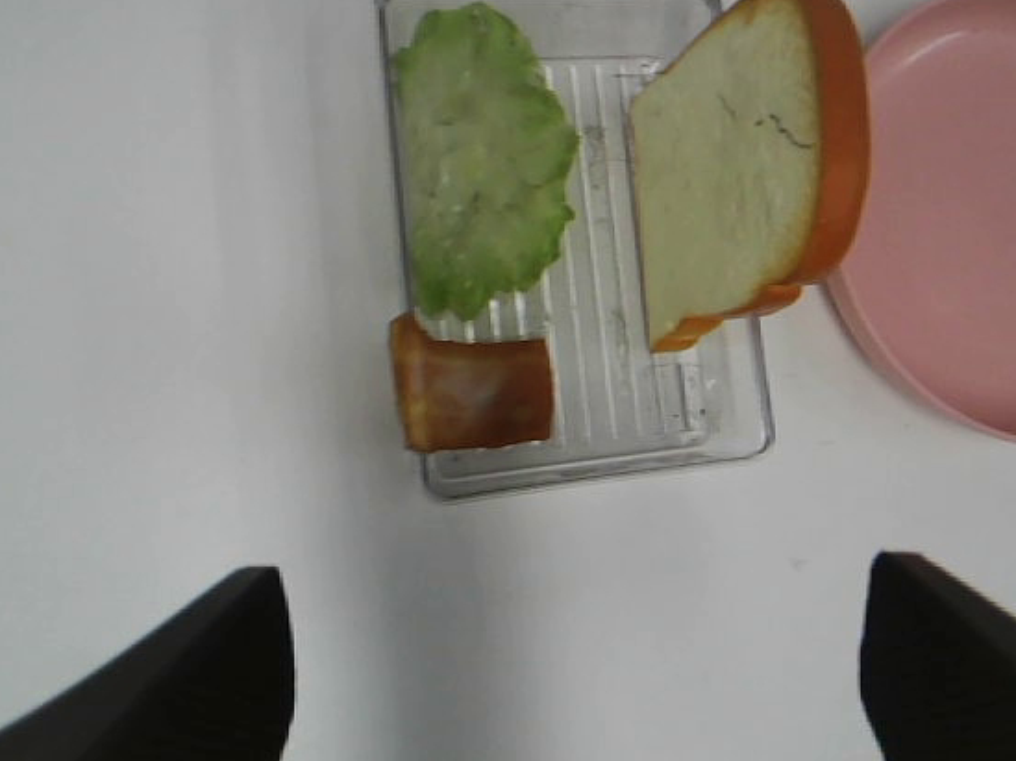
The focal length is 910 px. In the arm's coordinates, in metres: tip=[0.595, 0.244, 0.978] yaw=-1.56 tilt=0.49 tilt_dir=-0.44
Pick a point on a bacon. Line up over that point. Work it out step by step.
Bacon: at (467, 395)
Where the gripper would land: (417, 508)
Gap right in the picture ≈ 0.018 m
Gap up in the picture ≈ 0.045 m
Picture right, in the arm's axes = (cos(yaw), sin(yaw)) = (cos(-1.56), sin(-1.56)) = (0.011, -1.000)
Picture up, in the arm's axes = (-sin(yaw), cos(yaw)) = (1.000, 0.011)
Move = gap right × picture right + gap up × picture up = 0.018 × (0.011, -1.000) + 0.045 × (1.000, 0.011) = (0.045, -0.018) m
New position = tip + move = (0.595, 0.244) + (0.045, -0.018) = (0.640, 0.226) m
Distance to move = √(0.045² + (-0.018)²) = 0.048 m
Lined up before the move (within 0.02 m)? 0.048 ≥ 0.02, so no
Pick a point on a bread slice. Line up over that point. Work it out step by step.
Bread slice: at (750, 132)
Where the gripper would land: (417, 508)
Gap right in the picture ≈ 0.096 m
Gap up in the picture ≈ 0.128 m
Picture right, in the arm's axes = (cos(yaw), sin(yaw)) = (cos(-1.56), sin(-1.56)) = (0.011, -1.000)
Picture up, in the arm's axes = (-sin(yaw), cos(yaw)) = (1.000, 0.011)
Move = gap right × picture right + gap up × picture up = 0.096 × (0.011, -1.000) + 0.128 × (1.000, 0.011) = (0.129, -0.095) m
New position = tip + move = (0.595, 0.244) + (0.129, -0.095) = (0.724, 0.149) m
Distance to move = √(0.129² + (-0.095)²) = 0.160 m
Lined up before the move (within 0.02 m)? 0.160 ≥ 0.02, so no
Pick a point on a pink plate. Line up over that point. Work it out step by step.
Pink plate: at (1002, 284)
Where the gripper would land: (417, 508)
Gap right in the picture ≈ 0.265 m
Gap up in the picture ≈ 0.103 m
Picture right, in the arm's axes = (cos(yaw), sin(yaw)) = (cos(-1.56), sin(-1.56)) = (0.011, -1.000)
Picture up, in the arm's axes = (-sin(yaw), cos(yaw)) = (1.000, 0.011)
Move = gap right × picture right + gap up × picture up = 0.265 × (0.011, -1.000) + 0.103 × (1.000, 0.011) = (0.106, -0.264) m
New position = tip + move = (0.595, 0.244) + (0.106, -0.264) = (0.701, -0.020) m
Distance to move = √(0.106² + (-0.264)²) = 0.284 m
Lined up before the move (within 0.02 m)? 0.284 ≥ 0.02, so no
